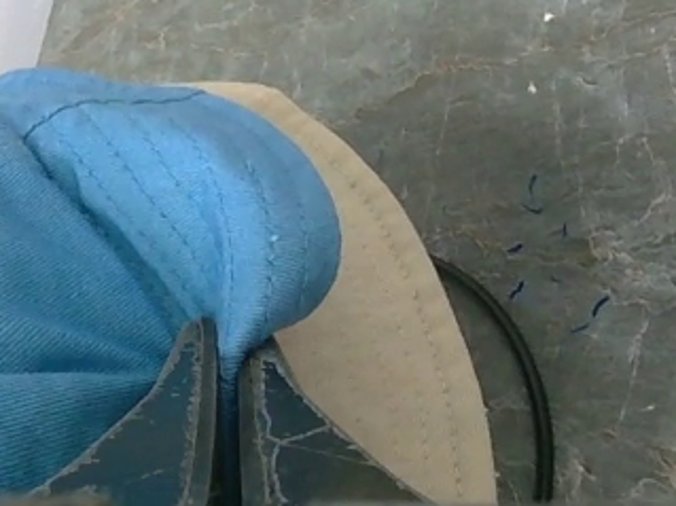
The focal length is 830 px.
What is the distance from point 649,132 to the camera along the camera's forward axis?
251 millimetres

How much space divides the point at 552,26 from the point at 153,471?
0.237 m

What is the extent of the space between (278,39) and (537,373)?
0.199 meters

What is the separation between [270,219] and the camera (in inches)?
5.23

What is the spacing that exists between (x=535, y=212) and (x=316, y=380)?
0.489 ft

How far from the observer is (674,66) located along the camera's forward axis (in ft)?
0.822

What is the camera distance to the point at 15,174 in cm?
15.3

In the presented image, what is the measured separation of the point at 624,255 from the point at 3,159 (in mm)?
176

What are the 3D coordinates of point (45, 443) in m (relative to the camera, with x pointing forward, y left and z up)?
(0.121, 0.044, -0.029)

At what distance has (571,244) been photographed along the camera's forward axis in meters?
0.261

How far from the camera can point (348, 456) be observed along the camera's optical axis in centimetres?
9.0

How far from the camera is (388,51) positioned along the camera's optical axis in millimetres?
329

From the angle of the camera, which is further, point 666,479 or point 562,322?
point 562,322

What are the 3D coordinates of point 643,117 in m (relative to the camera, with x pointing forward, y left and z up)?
(0.254, -0.089, 0.040)

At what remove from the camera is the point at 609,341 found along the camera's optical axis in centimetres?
24.8

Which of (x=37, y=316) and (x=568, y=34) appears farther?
(x=568, y=34)

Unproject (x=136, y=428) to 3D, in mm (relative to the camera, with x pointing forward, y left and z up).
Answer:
(95, 24, -21)

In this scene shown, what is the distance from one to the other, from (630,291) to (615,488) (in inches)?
2.18

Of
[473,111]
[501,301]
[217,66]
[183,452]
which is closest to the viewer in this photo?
[183,452]

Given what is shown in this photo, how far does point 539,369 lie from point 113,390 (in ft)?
0.530

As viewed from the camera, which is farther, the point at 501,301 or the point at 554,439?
the point at 501,301

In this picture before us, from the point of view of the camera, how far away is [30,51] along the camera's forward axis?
619mm

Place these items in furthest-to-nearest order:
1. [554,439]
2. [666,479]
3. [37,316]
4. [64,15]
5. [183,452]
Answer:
[64,15] → [554,439] → [666,479] → [37,316] → [183,452]
